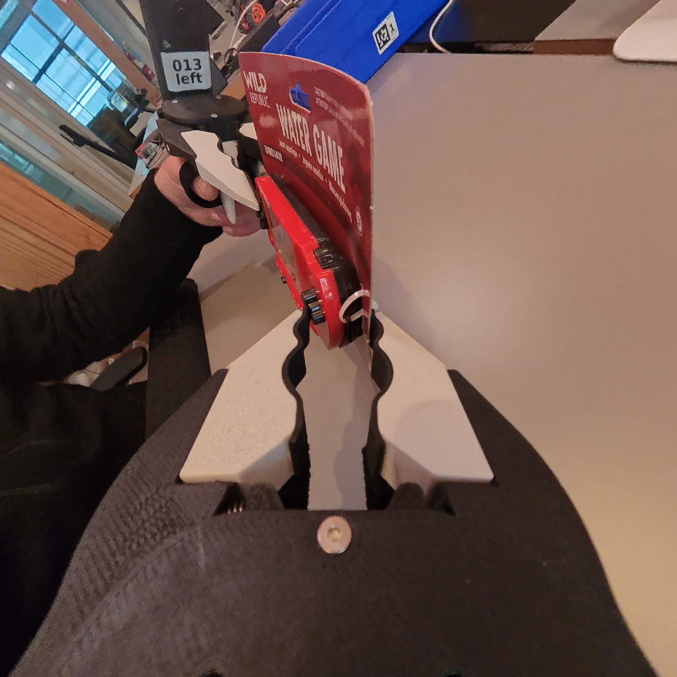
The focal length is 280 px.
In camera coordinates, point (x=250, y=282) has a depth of 40 centimetres.
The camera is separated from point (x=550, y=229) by 21 centimetres.
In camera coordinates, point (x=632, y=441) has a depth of 14 centimetres.
